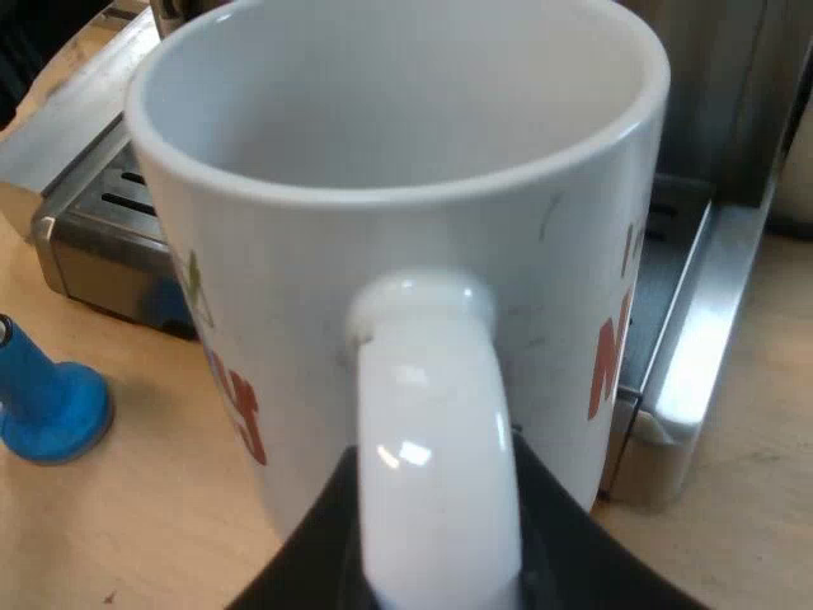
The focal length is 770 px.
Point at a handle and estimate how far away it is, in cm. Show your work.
Location: (441, 547)
Edge pixels: (360, 446), (509, 437)
Apparent size = √((509 − 360)² + (446 − 437)²) = 149 px
Actual size ≈ 1.6 cm
Distance from the camera = focal length × actual size / apparent size = 770 × 1.6 / 149 = 8.3 cm
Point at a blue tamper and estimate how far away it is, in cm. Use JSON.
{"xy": [57, 412], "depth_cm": 35.1}
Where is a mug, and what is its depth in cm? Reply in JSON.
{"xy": [323, 248], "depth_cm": 9.7}
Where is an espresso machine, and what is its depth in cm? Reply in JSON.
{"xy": [71, 183], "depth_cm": 39.0}
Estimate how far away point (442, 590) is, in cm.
7.6
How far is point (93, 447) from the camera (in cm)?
36.2
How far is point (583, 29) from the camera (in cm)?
13.6
